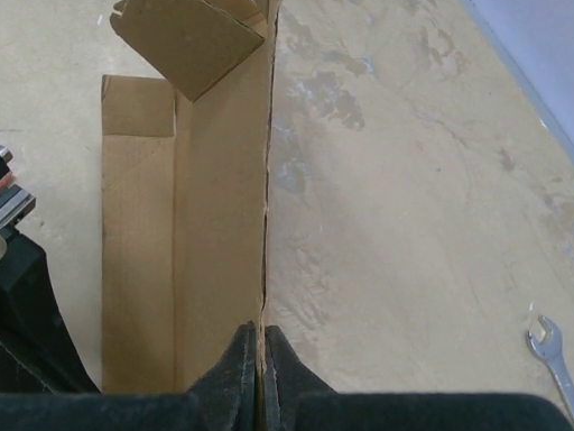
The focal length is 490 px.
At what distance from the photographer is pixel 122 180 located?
13.67 inches

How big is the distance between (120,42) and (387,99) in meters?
0.23

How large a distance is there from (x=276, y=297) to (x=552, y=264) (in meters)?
0.27

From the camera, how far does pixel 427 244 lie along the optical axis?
1.371 feet

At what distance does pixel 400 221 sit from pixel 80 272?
0.26 meters

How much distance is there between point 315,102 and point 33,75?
219 millimetres

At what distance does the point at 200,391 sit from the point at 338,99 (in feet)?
1.21

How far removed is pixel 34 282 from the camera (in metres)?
0.18

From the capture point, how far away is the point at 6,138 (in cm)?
32.9

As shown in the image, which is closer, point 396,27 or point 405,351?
point 405,351

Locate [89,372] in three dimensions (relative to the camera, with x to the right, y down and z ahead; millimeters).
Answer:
(-131, 103, 311)

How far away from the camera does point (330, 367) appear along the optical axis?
0.36m

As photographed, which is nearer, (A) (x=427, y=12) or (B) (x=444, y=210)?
(B) (x=444, y=210)

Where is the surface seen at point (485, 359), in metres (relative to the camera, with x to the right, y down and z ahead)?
(0.166, 0.121, 0.409)

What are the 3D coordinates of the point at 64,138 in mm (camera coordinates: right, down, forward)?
(-159, -55, 342)

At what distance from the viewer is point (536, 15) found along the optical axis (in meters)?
0.49

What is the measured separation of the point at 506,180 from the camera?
1.519 feet

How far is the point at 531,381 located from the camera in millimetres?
418

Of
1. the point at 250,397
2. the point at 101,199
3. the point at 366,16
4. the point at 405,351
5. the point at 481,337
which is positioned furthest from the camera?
the point at 366,16

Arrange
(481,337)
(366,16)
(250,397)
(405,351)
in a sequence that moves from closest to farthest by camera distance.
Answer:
(250,397)
(405,351)
(481,337)
(366,16)

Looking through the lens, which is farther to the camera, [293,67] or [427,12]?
[427,12]

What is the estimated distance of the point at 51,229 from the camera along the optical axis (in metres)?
0.32

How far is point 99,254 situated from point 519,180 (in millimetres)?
380
